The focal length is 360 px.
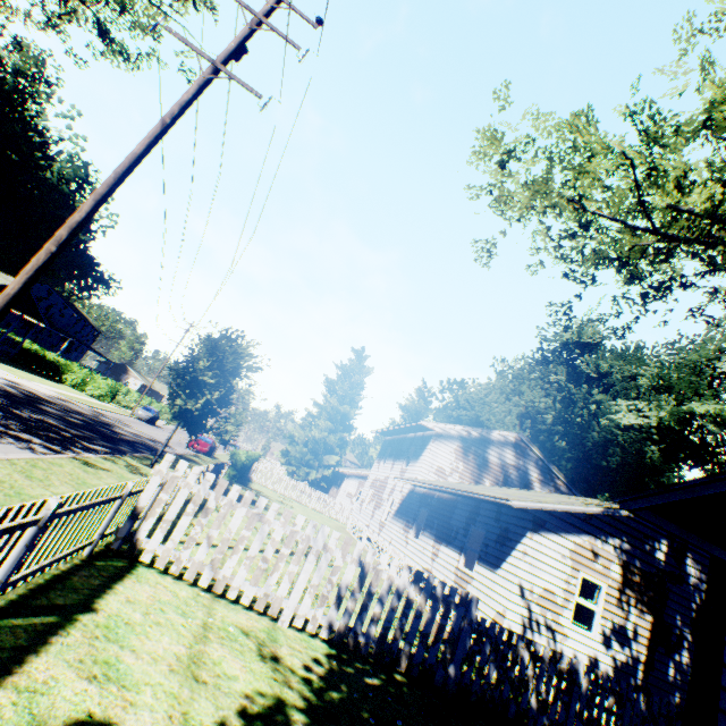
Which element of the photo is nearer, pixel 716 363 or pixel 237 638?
pixel 237 638

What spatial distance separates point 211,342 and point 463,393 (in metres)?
28.3

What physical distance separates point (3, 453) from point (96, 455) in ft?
13.7

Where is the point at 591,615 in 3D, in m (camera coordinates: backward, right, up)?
(-18.44, 11.61, -12.82)

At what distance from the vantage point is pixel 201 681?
4.55 meters

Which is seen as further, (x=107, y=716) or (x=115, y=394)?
(x=115, y=394)

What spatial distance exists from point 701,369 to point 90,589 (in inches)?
1765

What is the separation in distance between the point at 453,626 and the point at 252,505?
14089 mm

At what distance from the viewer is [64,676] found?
369 cm

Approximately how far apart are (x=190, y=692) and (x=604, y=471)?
41324 millimetres

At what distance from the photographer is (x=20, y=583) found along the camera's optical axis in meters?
4.59

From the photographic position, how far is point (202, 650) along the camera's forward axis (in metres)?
5.16

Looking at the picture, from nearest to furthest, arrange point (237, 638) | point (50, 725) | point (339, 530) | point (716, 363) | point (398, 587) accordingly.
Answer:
point (50, 725), point (237, 638), point (398, 587), point (339, 530), point (716, 363)

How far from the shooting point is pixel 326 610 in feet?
29.7

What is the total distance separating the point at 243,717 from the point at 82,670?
6.12 feet

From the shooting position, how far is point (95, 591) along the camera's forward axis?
5.34m

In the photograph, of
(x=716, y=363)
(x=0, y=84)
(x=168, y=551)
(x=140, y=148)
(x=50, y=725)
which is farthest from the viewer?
(x=0, y=84)

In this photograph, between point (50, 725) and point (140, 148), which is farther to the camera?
point (140, 148)

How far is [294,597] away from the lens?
7.23 meters

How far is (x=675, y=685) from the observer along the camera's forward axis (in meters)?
11.3

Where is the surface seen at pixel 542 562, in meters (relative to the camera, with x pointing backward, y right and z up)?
(-11.17, 5.53, -6.13)

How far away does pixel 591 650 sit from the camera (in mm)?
10898

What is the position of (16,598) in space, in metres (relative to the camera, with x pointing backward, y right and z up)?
(-4.45, -4.24, -2.88)
